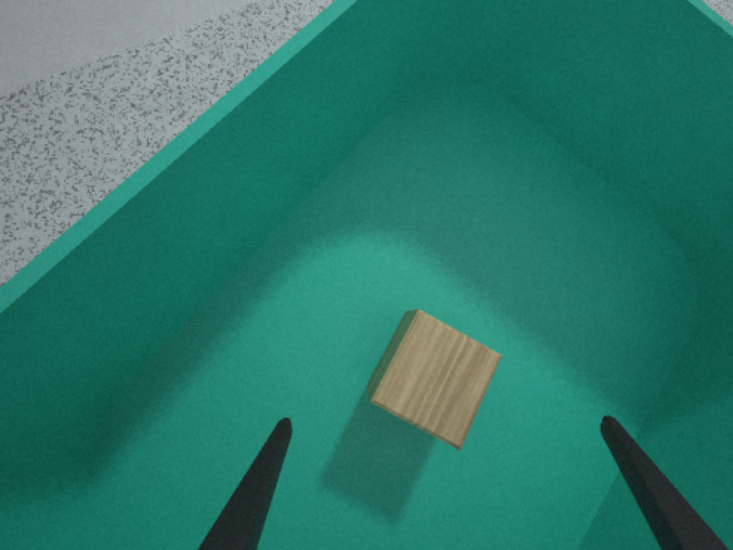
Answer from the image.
Compute the displacement from the fingertips to the bin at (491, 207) in the end-effector frame. Use centimetres. Answer in JSON. Positive means right and down and forward.
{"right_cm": 2.6, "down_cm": -2.1, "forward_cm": 8.9}
The gripper must shift which way to line up with the point at (602, 290), left or right? Answer in JSON.
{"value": "right"}
hand lined up w/ the cube to within 2 centimetres? Answer in JSON.
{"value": true}
Is the gap between the fingertips and the point at (434, 400) smaller than 5 centimetres? Answer in JSON.
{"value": true}
In this picture, the point at (311, 356) is left of the gripper or right? Answer in JSON.
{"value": "left"}
How far does the TCP still need to travel forward to reach the level of the cube, in centimetres? Answer in JSON.
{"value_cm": 2.3}
Tell me the along-axis distance from the gripper's tips to the point at (602, 290). Use centimetres. Answer in JSON.
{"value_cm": 7.4}
